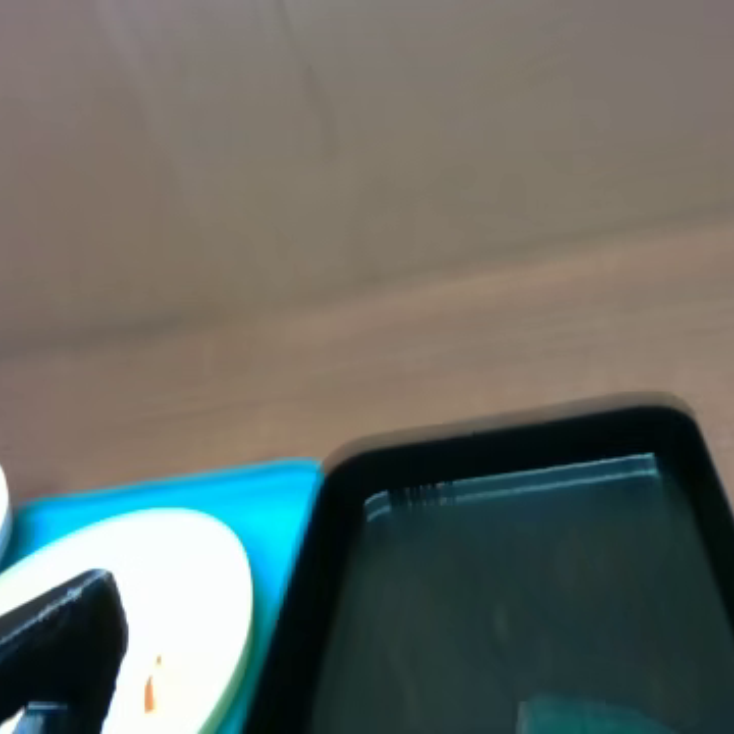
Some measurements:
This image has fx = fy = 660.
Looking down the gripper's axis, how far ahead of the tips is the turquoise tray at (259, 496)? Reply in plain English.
Roughly 267mm ahead of the tips.

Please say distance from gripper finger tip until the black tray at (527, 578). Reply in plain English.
I estimate 220mm.

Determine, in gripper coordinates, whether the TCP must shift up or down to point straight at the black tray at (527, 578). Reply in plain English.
It's down.

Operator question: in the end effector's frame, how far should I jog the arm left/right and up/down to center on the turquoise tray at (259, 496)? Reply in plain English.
The gripper should go 112mm left and 174mm down.

